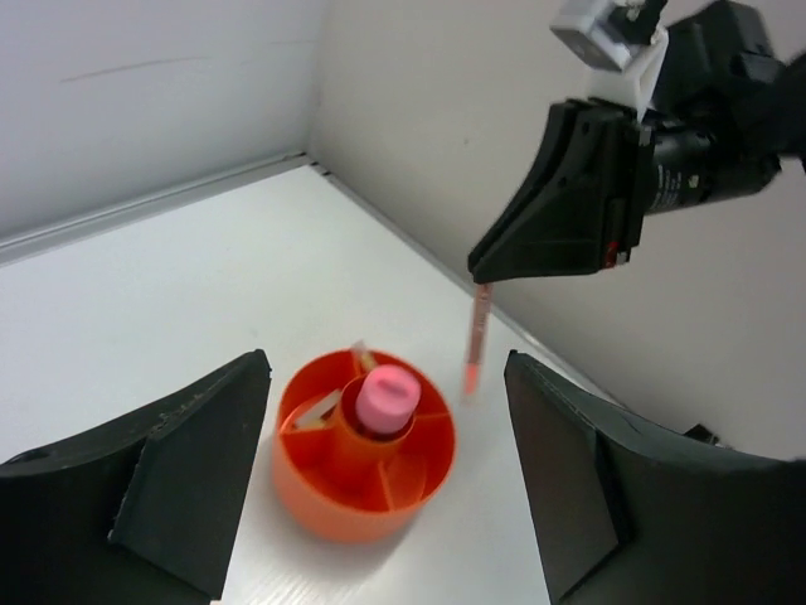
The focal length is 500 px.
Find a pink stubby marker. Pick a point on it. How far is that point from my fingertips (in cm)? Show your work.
Where the fingertips would meet: at (385, 364), depth ≈ 14.9 cm
Pink stubby marker: at (387, 400), depth ≈ 35.1 cm
Ahead = object depth − fingertip depth = 35.1 − 14.9 = 20.2 cm
Right of the fingertips ≈ -0.8 cm
Down from the fingertips ≈ 5.0 cm
Straight-line distance = √(ahead² + right² + down²) = √(20.2² + (-0.8)² + 5.0²) = 20.8 cm
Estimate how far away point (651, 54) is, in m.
0.27
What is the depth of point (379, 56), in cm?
69.0
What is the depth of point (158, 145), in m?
0.63
